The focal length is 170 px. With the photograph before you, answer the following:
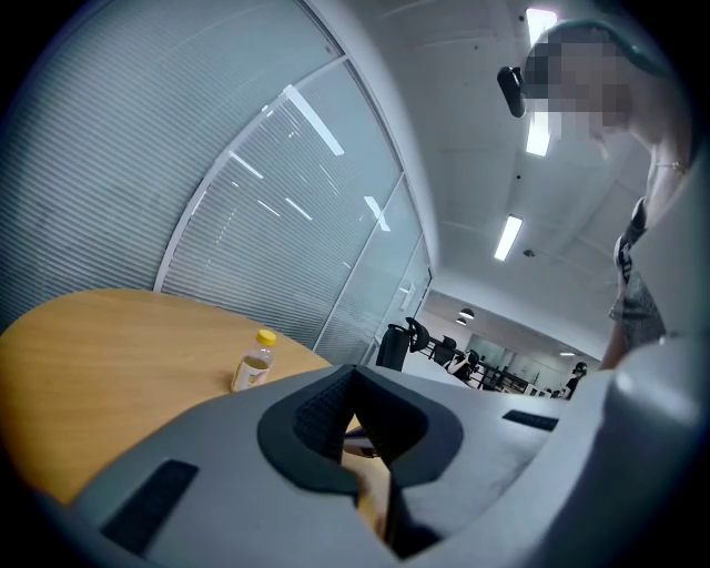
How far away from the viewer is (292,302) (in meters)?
1.040

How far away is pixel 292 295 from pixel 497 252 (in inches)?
124.40

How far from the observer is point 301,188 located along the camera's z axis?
2.663ft

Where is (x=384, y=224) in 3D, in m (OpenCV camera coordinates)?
(0.284, -0.565, 1.508)

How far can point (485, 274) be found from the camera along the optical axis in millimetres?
3465

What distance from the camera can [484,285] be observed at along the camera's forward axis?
3364 mm

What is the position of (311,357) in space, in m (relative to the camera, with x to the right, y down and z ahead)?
(-0.197, 0.336, 0.722)

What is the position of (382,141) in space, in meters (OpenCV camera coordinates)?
(0.227, -1.157, 1.101)

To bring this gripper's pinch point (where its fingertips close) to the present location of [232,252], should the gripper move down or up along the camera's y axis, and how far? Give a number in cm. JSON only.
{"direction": "up", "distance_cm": 20.4}

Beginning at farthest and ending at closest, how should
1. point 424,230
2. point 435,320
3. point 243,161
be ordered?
point 435,320, point 424,230, point 243,161

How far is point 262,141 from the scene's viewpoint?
566 mm

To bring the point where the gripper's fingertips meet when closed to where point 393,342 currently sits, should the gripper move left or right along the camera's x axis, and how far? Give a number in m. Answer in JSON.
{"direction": "right", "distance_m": 0.172}

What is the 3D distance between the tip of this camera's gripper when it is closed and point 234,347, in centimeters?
57.3

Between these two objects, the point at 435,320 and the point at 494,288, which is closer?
the point at 494,288

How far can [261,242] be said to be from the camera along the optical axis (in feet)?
2.510

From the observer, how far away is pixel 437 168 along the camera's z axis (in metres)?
2.005

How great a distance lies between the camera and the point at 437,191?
2.253 meters

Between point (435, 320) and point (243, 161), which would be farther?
point (435, 320)

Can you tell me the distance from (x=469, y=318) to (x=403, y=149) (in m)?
4.923

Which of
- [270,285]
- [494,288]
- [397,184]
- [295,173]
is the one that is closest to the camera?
[295,173]

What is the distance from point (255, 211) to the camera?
68.9 cm

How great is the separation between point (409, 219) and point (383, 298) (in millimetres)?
1022

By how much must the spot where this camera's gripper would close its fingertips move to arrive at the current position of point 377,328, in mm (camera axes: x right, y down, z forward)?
(313, 548, 2112)

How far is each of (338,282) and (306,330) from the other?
0.445 meters

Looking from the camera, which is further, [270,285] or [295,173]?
[270,285]

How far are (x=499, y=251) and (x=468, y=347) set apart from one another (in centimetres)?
368.5

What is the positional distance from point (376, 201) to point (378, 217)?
0.500 ft
